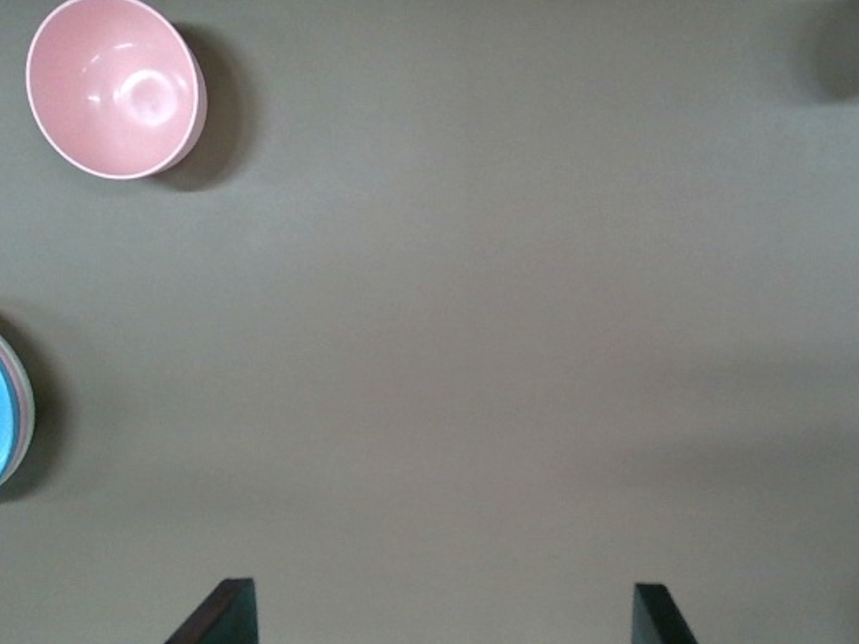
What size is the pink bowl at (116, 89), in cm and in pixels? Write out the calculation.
True span ≈ 13.3 cm
Edges: (38, 124), (187, 49)
Span in pixels = √((187 - 38)² + (124 - 49)²) = 167 px
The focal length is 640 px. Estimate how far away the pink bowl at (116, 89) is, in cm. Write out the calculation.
Depth = focal length · true span / span in pixels = 640 · 13.3 / 167 = 51.0 cm
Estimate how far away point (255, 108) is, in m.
0.536
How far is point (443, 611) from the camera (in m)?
0.620
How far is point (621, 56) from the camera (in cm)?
51.5
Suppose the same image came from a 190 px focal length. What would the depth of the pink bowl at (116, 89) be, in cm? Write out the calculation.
Depth = focal length · true span / span in pixels = 190 · 13.3 / 167 = 15.1 cm
